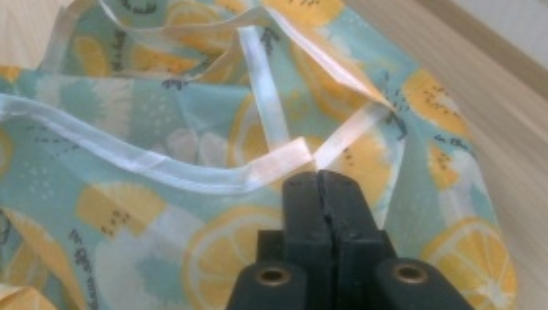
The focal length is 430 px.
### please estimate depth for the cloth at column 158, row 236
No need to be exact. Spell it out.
Eleven centimetres.

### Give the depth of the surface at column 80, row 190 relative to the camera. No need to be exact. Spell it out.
Twelve centimetres.

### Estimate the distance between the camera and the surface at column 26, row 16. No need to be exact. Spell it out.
Thirty-four centimetres.

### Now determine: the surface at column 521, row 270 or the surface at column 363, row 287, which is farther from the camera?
The surface at column 521, row 270.

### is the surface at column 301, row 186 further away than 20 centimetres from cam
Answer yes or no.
No.

